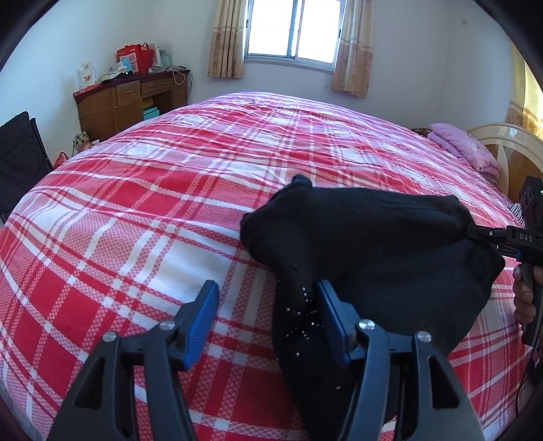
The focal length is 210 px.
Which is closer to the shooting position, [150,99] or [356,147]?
[356,147]

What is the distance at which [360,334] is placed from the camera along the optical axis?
6.8 cm

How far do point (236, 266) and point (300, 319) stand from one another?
6.0 cm

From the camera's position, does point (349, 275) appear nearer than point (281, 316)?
No

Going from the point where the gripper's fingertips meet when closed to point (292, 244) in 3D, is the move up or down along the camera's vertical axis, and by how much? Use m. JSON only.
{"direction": "up", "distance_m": 0.027}

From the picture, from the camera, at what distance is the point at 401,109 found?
1591mm

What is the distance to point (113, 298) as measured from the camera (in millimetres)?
99

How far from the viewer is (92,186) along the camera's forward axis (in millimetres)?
168

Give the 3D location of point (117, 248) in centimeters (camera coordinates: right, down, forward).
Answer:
(-10.6, 1.2, 12.2)

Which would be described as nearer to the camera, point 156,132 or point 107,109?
point 156,132

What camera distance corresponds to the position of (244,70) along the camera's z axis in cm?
171.1

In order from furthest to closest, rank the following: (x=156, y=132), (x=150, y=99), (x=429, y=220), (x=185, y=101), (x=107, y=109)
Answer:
(x=185, y=101) > (x=150, y=99) > (x=107, y=109) > (x=156, y=132) > (x=429, y=220)

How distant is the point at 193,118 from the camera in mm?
373

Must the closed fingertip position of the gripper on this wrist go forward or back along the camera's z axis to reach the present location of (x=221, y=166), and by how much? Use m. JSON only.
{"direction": "forward", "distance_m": 0.110}

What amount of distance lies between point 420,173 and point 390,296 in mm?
437

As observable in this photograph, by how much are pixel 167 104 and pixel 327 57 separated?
5.685 feet

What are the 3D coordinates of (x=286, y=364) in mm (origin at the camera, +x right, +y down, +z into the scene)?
(10, 65, 87)

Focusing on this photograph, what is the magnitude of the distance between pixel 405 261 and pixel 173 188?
0.216 meters

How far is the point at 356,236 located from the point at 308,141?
31.4 cm

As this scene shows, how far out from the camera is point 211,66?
1.602 meters

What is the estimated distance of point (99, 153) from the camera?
23.4cm

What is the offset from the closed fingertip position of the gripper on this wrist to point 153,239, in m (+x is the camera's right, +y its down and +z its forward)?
(-0.080, -0.029, 0.004)

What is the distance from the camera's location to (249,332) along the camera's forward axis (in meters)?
0.109

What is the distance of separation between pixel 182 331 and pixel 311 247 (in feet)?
0.266

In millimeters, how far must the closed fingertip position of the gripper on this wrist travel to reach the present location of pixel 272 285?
6

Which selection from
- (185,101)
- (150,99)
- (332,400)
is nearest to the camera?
(332,400)

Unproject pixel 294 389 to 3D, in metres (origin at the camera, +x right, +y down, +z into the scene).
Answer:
(0.014, 0.078, 0.080)
